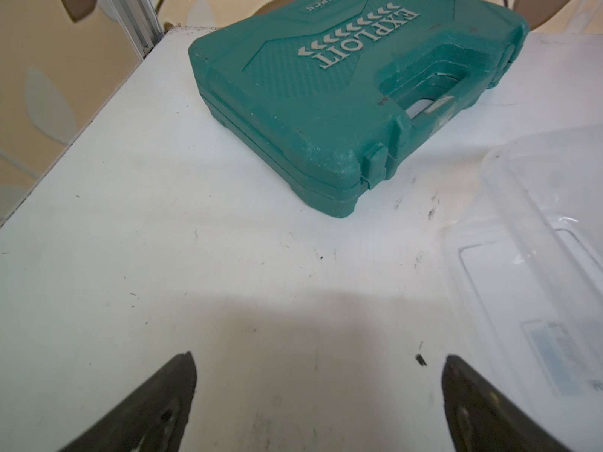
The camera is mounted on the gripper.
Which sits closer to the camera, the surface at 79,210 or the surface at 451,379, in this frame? surface at 451,379
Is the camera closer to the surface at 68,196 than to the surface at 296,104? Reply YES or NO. NO
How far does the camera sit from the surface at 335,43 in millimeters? 200
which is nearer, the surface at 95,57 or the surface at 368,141 surface at 368,141
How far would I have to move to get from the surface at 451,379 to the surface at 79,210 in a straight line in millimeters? 261
